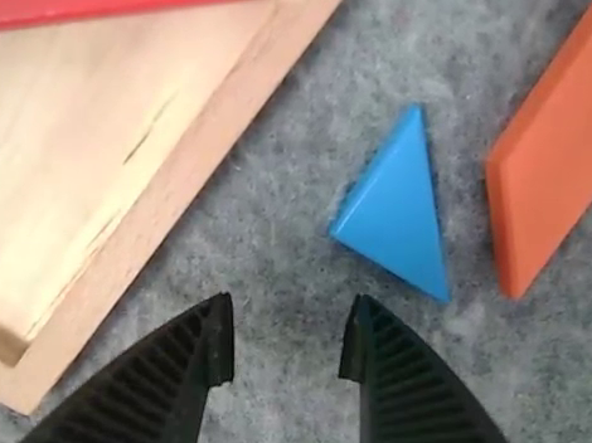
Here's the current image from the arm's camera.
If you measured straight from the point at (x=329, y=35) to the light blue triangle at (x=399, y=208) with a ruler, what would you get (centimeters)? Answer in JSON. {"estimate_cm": 4.1}
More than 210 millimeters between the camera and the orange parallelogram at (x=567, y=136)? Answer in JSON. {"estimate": false}
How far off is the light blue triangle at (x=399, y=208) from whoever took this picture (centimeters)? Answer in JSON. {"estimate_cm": 12.9}
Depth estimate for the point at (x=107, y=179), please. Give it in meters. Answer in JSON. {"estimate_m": 0.127}
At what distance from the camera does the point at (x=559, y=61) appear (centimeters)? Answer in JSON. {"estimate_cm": 12.7}
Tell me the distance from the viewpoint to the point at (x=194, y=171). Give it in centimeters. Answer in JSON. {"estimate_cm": 12.2}
